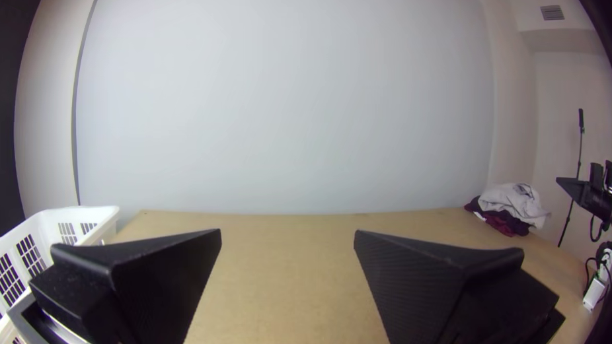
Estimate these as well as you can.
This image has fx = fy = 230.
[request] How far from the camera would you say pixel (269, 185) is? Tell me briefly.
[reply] The camera's distance to pixel (269, 185) comes out to 668 millimetres.
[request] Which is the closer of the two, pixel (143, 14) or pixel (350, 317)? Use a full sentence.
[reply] In the depth comparison of pixel (143, 14) and pixel (350, 317), the closer one is pixel (350, 317).
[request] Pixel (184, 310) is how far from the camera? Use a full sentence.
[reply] In this image, the depth of pixel (184, 310) is roughly 63 millimetres.
